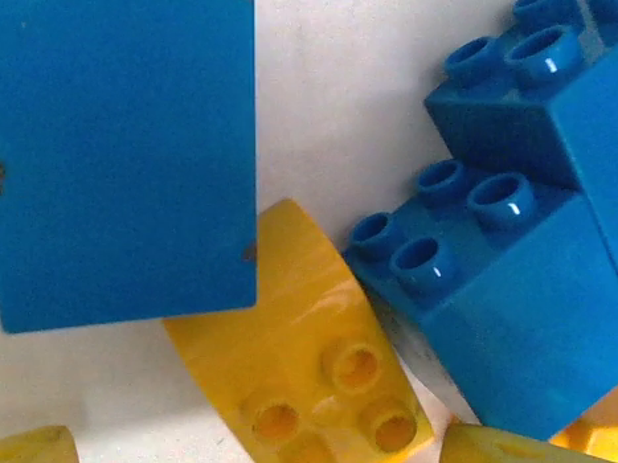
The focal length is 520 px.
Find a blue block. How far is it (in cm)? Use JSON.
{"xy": [109, 94], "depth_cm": 5.5}
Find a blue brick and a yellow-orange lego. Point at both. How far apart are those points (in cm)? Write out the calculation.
Blue brick: pixel (491, 259), depth ≈ 7.6 cm
Yellow-orange lego: pixel (299, 372), depth ≈ 8.5 cm
Difference across the image ≈ 3.3 cm
Depth difference = 8.5 − 7.6 = 0.9 cm
Total distance = √(difference across the image² + depth difference²) = √(3.3² + 0.9²) = 3.4 cm
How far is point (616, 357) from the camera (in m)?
0.09
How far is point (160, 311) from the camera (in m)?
0.06
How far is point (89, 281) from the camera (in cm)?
6.1
